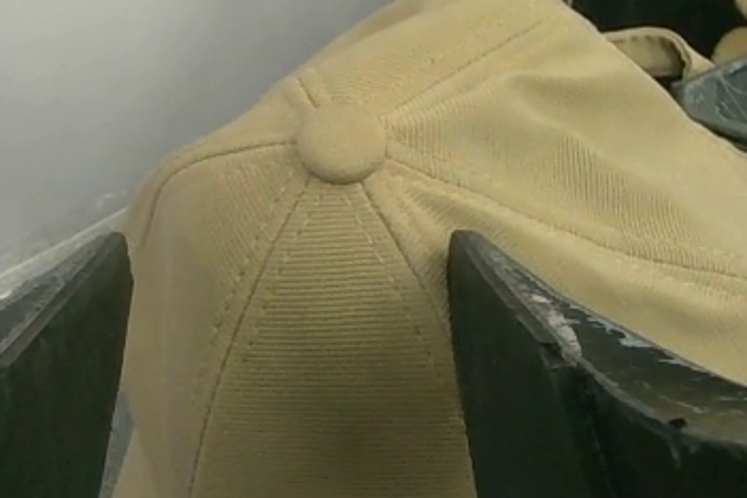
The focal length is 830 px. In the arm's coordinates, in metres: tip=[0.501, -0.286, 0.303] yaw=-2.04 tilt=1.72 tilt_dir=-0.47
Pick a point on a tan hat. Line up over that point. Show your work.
Tan hat: pixel (343, 399)
Going straight down, the gripper lands at: (285, 265)
Offset right in the picture ≈ 0.011 m
Offset up in the picture ≈ -0.017 m
Picture right, in the arm's axes = (cos(yaw), sin(yaw)) = (cos(-2.04), sin(-2.04)) = (-0.452, -0.892)
Picture up, in the arm's axes = (-sin(yaw), cos(yaw)) = (0.892, -0.452)
Move = offset right × picture right + offset up × picture up = 0.011 × (-0.452, -0.892) + (-0.017) × (0.892, -0.452) = (-0.020, -0.002) m
Target = tip + move = (0.501, -0.286) + (-0.020, -0.002) = (0.481, -0.288) m
Distance to move = √((-0.020)² + (-0.002)²) = 0.02010 m
Lined up to begin with (within 0.02 m)? 0.02010 ≥ 0.02, so no
